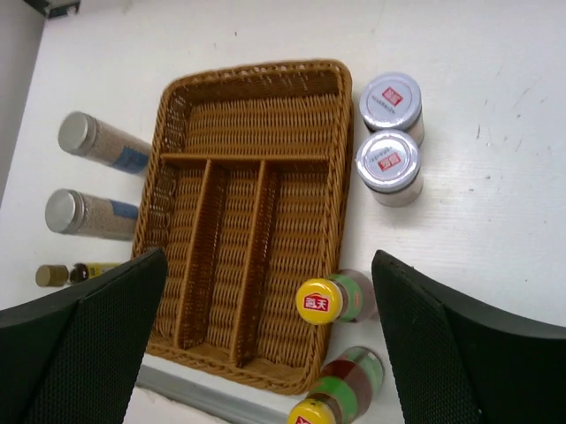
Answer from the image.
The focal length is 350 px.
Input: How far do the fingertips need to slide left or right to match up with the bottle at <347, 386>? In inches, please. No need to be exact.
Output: 2 inches to the right.
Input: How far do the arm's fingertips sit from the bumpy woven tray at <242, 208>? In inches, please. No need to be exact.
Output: 14 inches.
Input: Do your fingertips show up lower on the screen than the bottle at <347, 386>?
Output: No.
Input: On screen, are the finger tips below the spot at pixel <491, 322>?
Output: No.
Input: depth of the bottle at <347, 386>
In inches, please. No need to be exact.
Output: 11 inches.
